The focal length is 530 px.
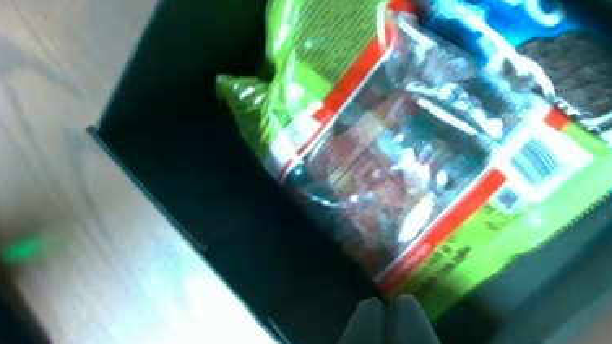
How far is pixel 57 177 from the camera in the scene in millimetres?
409

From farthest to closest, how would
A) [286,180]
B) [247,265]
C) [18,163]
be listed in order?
1. [18,163]
2. [286,180]
3. [247,265]

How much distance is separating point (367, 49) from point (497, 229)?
0.09m

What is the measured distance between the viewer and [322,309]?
236 millimetres

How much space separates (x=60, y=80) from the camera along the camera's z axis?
1.268 feet

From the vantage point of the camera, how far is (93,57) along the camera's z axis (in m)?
0.36

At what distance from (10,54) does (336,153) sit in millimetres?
294

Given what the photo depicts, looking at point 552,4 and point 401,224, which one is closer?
point 552,4

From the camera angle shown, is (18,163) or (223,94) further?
(18,163)

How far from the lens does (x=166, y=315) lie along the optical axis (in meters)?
0.38

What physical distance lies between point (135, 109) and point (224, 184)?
0.05 m

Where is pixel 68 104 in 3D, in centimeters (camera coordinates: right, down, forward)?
(-16.2, -4.7, 38.7)

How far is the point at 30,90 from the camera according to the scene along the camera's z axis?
1.334ft

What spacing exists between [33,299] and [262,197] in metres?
0.28

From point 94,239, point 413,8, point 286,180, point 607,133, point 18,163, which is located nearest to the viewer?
point 607,133

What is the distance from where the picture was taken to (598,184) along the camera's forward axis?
6.91 inches

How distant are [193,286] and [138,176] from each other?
132 millimetres

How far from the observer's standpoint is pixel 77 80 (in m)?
0.38

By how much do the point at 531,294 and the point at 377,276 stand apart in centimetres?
7.3

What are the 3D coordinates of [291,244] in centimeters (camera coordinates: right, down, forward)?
(-0.6, 3.4, 25.9)

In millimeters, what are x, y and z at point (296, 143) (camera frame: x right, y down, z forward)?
(-4, -13, 248)

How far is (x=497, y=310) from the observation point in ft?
0.80
